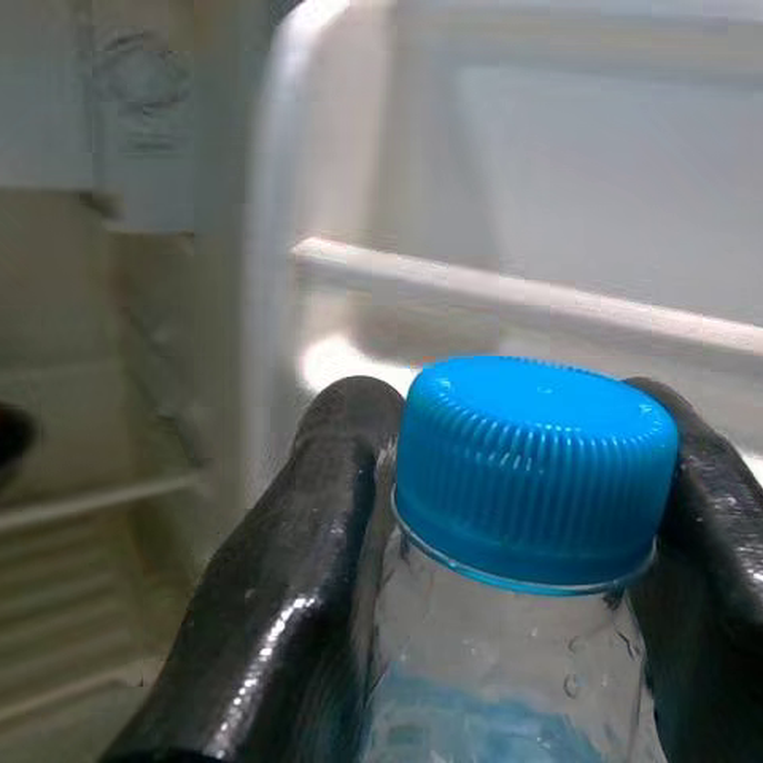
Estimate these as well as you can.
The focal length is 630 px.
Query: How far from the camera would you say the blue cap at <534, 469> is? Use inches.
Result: The camera is 2.3 inches from the blue cap at <534, 469>.
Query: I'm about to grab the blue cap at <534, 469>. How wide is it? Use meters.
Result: The blue cap at <534, 469>: about 0.029 meters.
